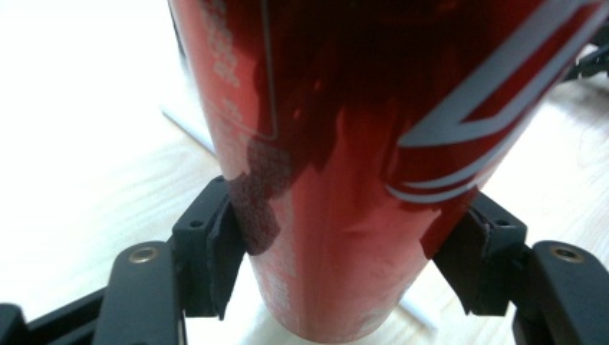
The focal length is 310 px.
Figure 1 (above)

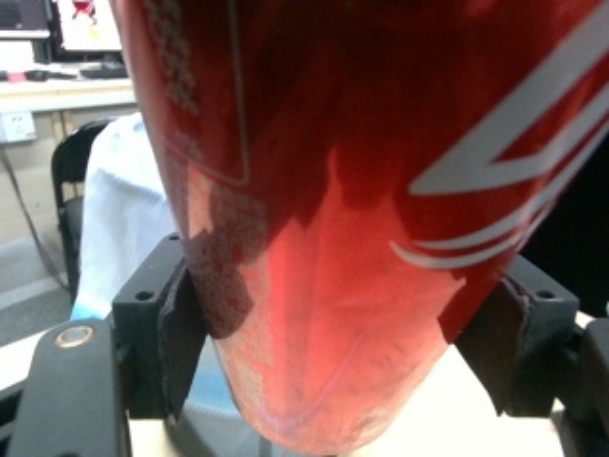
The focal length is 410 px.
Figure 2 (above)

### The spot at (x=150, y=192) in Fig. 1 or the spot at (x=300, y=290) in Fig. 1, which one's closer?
The spot at (x=300, y=290) in Fig. 1.

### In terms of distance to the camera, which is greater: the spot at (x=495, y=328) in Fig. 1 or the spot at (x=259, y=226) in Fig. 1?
The spot at (x=495, y=328) in Fig. 1.

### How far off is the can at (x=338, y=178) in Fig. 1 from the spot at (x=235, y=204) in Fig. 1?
3.4 cm.

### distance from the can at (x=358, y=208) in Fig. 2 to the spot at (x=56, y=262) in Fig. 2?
170.3 cm.

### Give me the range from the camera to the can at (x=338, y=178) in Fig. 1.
4.7 cm.

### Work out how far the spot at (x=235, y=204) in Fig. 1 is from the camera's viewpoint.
7.3 cm.

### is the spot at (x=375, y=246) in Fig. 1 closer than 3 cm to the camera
No.

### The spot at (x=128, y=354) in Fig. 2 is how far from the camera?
6.6 cm.

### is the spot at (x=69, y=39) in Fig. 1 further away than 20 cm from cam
Yes.

